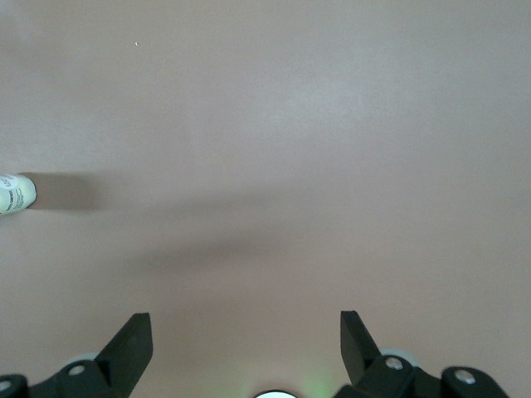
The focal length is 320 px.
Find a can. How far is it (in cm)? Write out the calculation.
Position in the image: (15, 194)
Opposite edges: (18, 174), (18, 211)
Apparent size = 211 − 174 = 37 px
True size ≈ 7.0 cm
Depth = focal length × true size / apparent size = 320 × 7.0 / 37 = 60.5 cm
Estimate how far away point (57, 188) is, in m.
0.645
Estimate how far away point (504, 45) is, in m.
0.573
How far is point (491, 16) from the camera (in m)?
0.565
